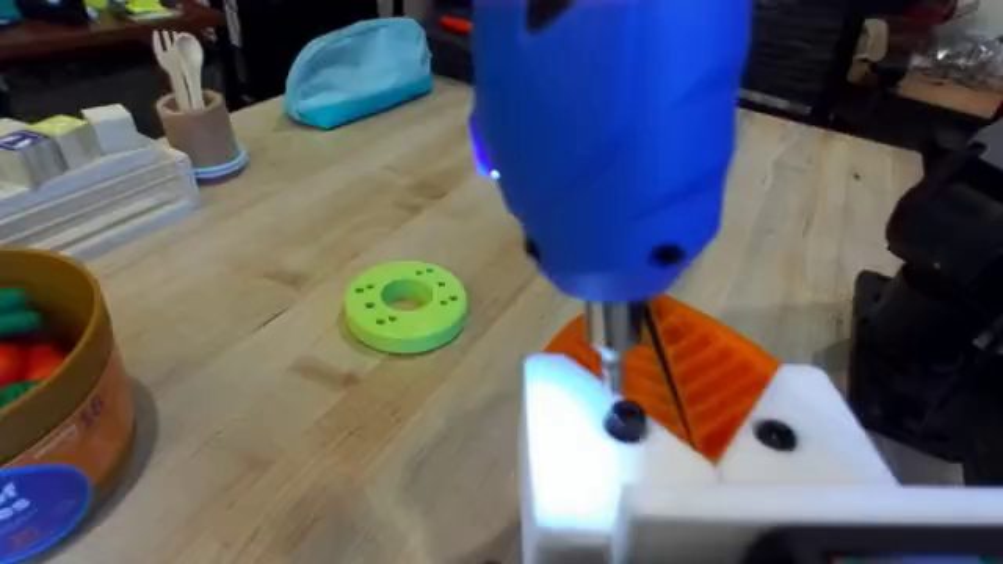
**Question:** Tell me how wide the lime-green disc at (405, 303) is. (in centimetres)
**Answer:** 8.5 centimetres

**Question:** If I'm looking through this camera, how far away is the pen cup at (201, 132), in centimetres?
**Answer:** 52.9 centimetres

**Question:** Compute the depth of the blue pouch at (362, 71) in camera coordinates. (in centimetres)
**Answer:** 69.4 centimetres

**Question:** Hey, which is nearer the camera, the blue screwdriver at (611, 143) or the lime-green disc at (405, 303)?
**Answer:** the blue screwdriver

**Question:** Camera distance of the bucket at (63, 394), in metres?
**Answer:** 0.238 metres

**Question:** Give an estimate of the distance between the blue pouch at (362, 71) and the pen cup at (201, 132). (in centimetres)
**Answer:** 23.2 centimetres

